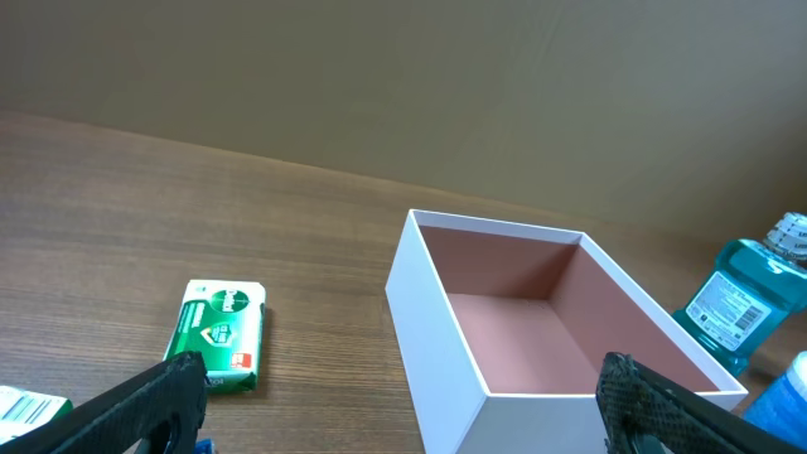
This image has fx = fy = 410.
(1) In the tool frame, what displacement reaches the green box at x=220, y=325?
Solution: left by 12.5 centimeters, down by 11.0 centimeters and forward by 14.9 centimeters
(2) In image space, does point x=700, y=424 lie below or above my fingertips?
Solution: below
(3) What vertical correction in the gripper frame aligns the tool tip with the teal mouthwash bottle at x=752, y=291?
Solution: down by 15.0 centimeters
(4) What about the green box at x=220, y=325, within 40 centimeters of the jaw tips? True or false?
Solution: true
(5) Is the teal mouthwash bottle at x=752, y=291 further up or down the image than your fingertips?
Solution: up
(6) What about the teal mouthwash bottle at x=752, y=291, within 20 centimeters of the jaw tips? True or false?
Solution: false
